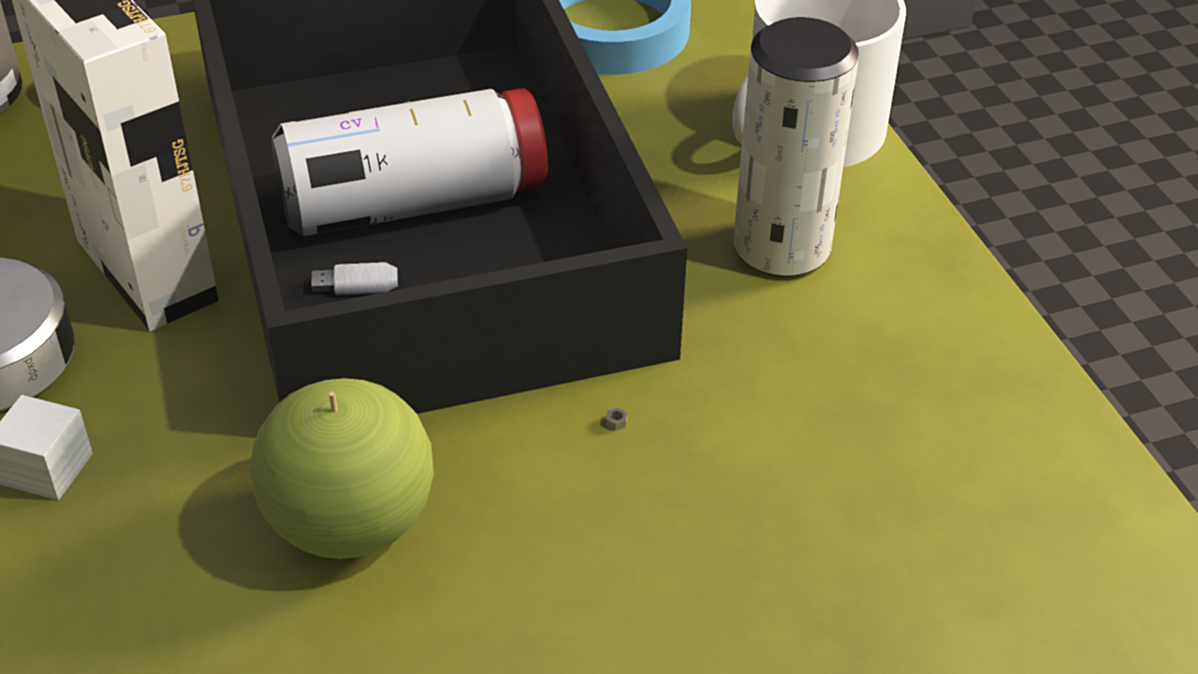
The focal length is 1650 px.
The box at (121, 150) is at a depth of 30.5 inches.
In this image, the depth of the spot at pixel (358, 475) is roughly 27.5 inches.
The camera sees the block at (42, 446) at a depth of 29.6 inches.
